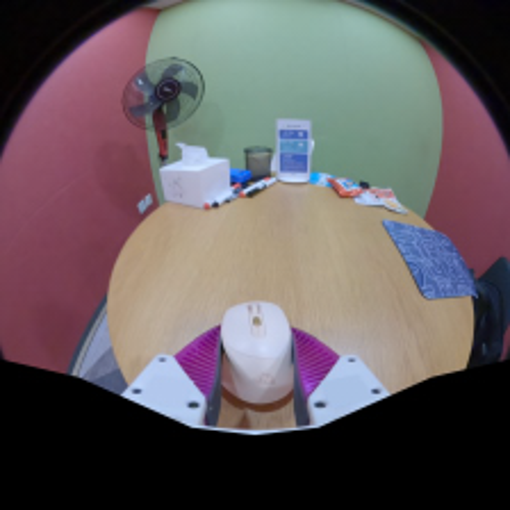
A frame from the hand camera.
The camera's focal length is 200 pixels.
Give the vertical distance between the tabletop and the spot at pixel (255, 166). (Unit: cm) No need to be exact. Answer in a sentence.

It's 5 cm up.

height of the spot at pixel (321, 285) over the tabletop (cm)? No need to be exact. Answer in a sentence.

It's 0 cm up.

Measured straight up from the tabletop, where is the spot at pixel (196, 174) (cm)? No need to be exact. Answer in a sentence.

It's 8 cm up.

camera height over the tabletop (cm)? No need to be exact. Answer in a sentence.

It's 20 cm up.

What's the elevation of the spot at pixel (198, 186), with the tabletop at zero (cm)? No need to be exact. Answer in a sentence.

Its height is 5 cm.

